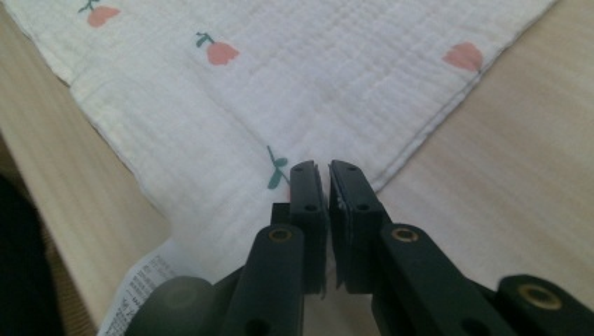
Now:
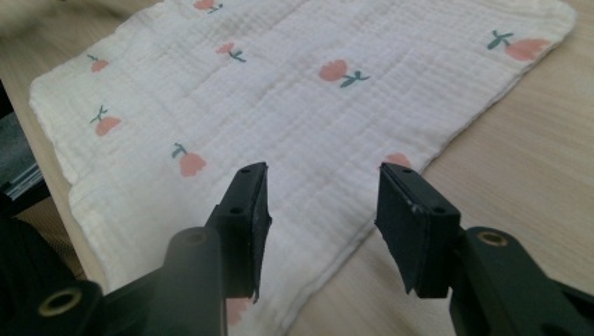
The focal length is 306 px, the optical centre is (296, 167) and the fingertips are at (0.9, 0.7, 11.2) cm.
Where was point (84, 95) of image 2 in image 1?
out of view
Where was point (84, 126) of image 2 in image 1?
[71, 17]
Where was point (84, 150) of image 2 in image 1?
[77, 43]
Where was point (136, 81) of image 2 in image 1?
out of view
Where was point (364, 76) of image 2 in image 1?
out of view
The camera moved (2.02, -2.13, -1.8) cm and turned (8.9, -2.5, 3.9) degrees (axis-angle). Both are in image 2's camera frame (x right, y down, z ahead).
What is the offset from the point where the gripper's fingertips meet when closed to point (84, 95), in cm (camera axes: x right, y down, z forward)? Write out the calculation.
Same point in image 1: out of view, so can't triangulate
Depth by eye ≈ 22.5 cm
Right of the camera ≈ -15.8 cm
Down from the camera ≈ -5.3 cm
Offset = (right, down, depth) - fingertips = (-15.8, -5.3, 22.5) - (0.9, 0.7, 11.2) = (-16.7, -6.0, 11.3) cm
Between the fingers? no
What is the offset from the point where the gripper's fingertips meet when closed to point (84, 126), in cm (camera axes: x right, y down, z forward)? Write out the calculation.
Same point in image 1: (71, 17)
Lens distortion: small
Corrected for the turn = (71, 17) rotated by (-8.9, 2.5, -3.9) degrees = (95, 89)
Shift in y = 89 - 126 = -37 px
Pixels from centre = 89 - 167 = -78 px
Depth = (focal length · move down - pixels from centre · move ahead) / shift = (306 · (-2.13) - (-78) · (-1.8)) / (-37) = (-651.78 - 140.4) / (-37) = -792.18 / (-37) = 21.4 cm
Right of the camera ≈ -15.0 cm
Down from the camera ≈ -2.9 cm
Offset = (right, down, depth) - fingertips = (-15.0, -2.9, 21.4) - (0.9, 0.7, 11.2) = (-15.9, -3.6, 10.2) cm
Between the fingers? no
